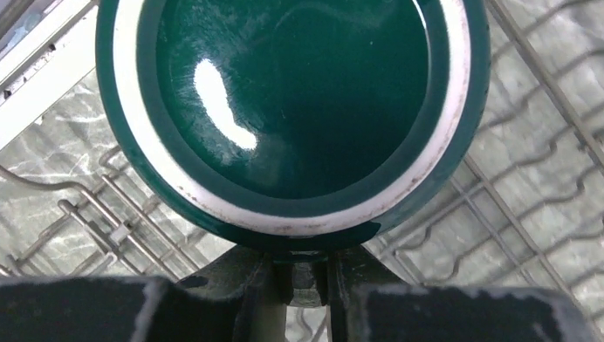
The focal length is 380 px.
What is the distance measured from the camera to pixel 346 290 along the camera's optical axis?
0.071 meters

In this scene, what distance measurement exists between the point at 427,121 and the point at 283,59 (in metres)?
0.034

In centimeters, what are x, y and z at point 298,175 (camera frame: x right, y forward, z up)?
(-0.1, 8.7, -0.1)

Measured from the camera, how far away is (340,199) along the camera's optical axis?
85mm

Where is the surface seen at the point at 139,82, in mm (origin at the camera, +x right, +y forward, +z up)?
(-36, 86, 20)

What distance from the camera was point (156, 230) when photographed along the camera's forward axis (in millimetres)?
243

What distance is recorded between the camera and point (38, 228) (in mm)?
252

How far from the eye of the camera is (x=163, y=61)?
8.6 cm

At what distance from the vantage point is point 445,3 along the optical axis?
7.4 cm

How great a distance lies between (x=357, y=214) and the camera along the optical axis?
8.4cm

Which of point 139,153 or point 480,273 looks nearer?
point 139,153

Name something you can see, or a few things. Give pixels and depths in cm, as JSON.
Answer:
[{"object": "mug", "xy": [293, 89], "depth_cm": 8.5}]

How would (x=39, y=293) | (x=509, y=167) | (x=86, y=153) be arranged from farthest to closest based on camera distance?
1. (x=86, y=153)
2. (x=509, y=167)
3. (x=39, y=293)

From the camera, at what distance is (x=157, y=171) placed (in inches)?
3.41

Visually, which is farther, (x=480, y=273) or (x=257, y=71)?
(x=480, y=273)

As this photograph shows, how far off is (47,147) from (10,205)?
50 mm

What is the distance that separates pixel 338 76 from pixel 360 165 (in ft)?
0.067
